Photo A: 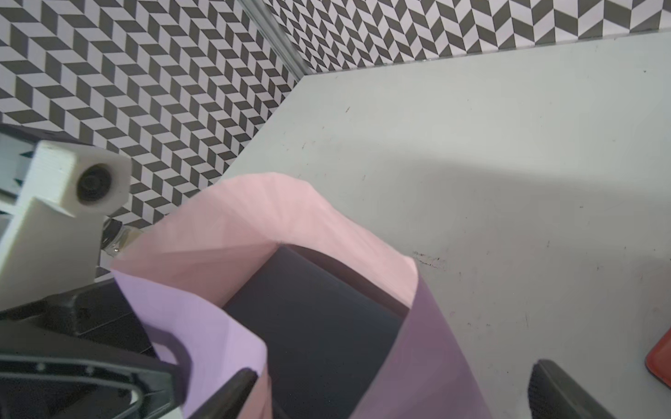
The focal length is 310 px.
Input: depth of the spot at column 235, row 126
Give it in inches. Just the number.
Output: 28.4
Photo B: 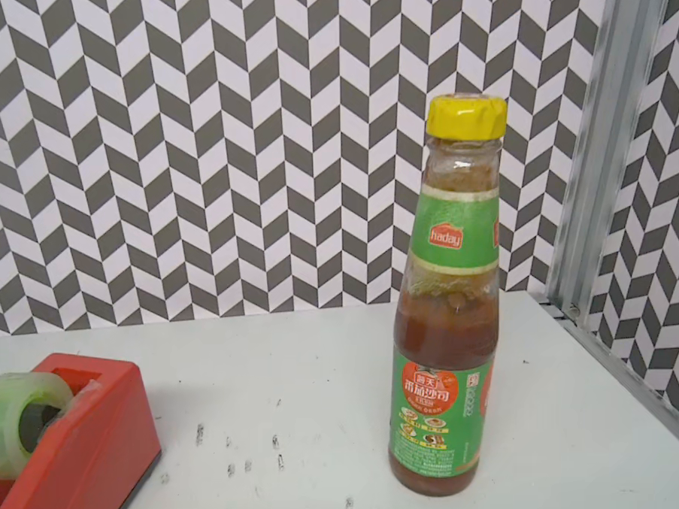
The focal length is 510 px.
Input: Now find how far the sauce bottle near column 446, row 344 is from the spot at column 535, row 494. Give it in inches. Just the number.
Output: 4.5
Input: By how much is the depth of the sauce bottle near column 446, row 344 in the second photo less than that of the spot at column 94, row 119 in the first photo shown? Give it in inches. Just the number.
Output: 13.2
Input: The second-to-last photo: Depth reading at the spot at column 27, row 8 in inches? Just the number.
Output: 20.2
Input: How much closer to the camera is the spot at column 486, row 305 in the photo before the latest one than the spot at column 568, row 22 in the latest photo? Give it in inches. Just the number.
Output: 9.8
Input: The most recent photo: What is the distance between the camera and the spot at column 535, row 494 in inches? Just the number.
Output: 11.1
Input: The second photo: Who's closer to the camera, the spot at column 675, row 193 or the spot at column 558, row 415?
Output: spot at column 558, row 415
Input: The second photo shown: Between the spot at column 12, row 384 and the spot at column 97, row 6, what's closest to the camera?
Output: spot at column 12, row 384
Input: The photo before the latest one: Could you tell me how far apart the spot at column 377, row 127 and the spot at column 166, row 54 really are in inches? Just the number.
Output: 17.1
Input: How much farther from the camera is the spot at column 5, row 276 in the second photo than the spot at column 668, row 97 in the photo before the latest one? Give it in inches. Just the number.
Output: 9.3
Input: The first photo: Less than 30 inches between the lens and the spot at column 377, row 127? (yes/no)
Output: yes
